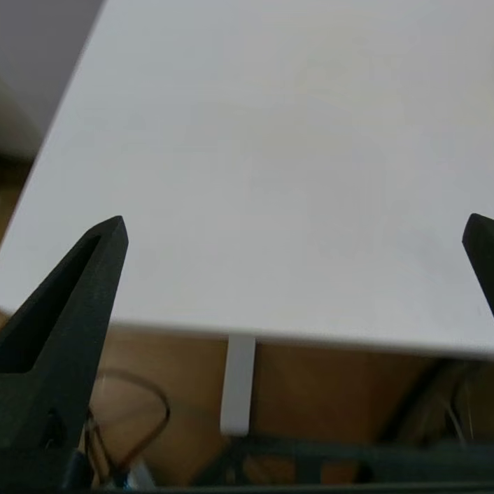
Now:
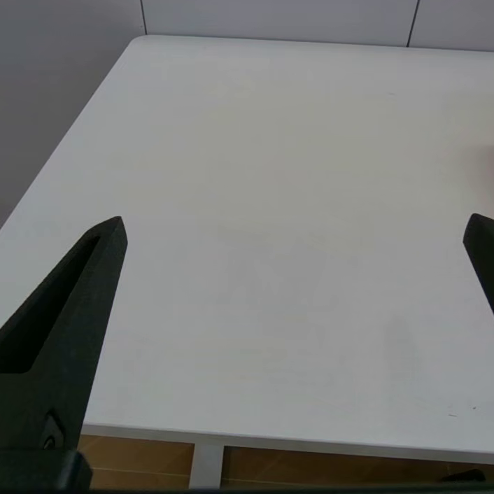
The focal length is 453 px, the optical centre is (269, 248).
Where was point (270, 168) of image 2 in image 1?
[298, 70]
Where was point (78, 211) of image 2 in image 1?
[112, 124]
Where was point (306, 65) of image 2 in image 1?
out of view
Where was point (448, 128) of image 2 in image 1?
[492, 14]
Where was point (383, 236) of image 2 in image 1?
[410, 144]
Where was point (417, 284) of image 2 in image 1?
[439, 195]
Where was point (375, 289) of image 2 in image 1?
[397, 200]
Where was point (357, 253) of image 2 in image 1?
[383, 164]
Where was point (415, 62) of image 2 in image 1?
out of view
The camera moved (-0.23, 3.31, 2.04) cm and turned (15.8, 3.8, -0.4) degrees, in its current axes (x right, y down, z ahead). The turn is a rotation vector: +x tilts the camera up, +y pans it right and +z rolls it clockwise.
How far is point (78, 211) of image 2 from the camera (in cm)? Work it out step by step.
Same point in image 1: (112, 124)
Lens distortion: small
Corrected for the turn = (112, 124) rotated by (-15.8, -3.8, 0.4) degrees = (84, 249)
Shift in y = 249 - 211 = 38 px
Pixels from centre = 249 - 248 = 1 px
Depth = (focal length × move down - pixels from centre × move ahead) / shift = (453 × 3.31 - 1 × 2.04) / 38 = (1499.43 - 2.04) / 38 = 1497.39 / 38 = 39.4 cm
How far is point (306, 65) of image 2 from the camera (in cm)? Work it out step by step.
Same point in image 1: out of view, so can't triangulate
Depth by eye ≈ 63.0 cm
